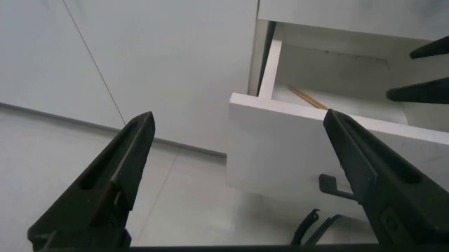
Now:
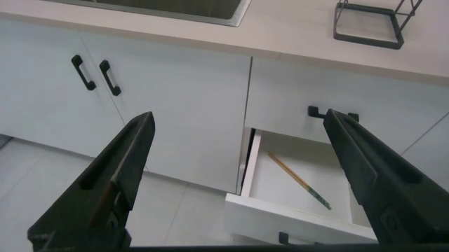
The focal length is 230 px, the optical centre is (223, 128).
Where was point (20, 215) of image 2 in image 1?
out of view
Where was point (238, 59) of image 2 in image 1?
out of view
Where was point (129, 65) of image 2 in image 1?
out of view
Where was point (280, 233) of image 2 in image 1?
[322, 177]
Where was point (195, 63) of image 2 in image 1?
out of view
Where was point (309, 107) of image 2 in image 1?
out of view
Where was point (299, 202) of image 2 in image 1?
hidden
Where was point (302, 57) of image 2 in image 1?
out of view
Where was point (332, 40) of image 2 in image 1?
out of view
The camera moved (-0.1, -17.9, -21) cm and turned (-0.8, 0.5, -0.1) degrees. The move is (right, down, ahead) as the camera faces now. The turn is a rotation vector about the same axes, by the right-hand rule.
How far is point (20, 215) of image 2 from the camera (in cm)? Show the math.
In image 1: out of view, so can't triangulate
Estimated depth ≈ 91.6 cm
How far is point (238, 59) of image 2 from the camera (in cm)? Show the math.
In image 1: out of view, so can't triangulate
Estimated depth ≈ 40.6 cm
